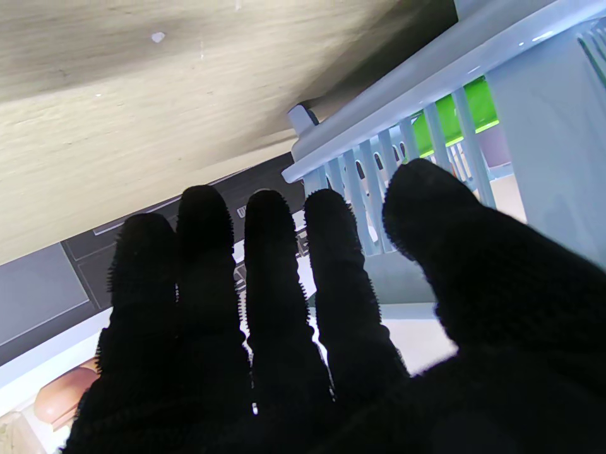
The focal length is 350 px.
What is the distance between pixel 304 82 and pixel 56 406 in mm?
492

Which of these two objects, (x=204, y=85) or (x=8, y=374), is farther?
(x=8, y=374)

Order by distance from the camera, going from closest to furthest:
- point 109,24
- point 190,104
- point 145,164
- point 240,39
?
point 109,24 < point 240,39 < point 190,104 < point 145,164

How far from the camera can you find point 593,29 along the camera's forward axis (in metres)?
0.207

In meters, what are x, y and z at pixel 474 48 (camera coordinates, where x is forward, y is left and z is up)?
(0.192, -0.091, 0.095)

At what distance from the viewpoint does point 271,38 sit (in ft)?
0.628

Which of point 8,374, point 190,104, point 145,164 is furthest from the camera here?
point 8,374

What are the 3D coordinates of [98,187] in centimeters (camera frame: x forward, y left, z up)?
(28.7, 18.1, 3.5)

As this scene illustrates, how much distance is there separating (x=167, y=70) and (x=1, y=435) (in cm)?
48.2

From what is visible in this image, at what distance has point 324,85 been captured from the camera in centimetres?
31.7

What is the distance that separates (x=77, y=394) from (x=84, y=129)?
0.417 meters

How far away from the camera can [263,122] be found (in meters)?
0.339

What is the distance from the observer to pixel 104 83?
153mm

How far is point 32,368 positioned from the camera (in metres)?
0.421

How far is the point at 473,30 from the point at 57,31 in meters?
0.205

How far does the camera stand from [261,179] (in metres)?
0.587

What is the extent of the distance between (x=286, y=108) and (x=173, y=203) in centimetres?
28.0

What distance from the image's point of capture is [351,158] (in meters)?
0.285

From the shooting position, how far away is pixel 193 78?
191mm

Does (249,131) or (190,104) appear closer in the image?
(190,104)

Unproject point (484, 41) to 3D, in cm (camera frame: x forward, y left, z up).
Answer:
(19.6, -9.8, 10.1)

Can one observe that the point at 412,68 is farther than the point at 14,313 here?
No

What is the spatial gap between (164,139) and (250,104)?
0.075 metres
